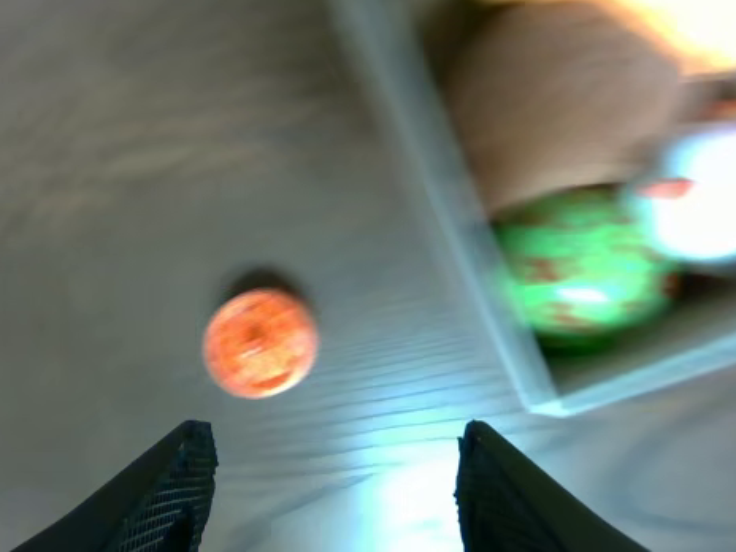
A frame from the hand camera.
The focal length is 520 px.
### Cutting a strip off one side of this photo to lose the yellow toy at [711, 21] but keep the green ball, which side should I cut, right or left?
right

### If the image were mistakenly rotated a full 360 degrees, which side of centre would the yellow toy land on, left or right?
right

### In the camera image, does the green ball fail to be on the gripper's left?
yes

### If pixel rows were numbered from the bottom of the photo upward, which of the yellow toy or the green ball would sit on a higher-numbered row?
the yellow toy

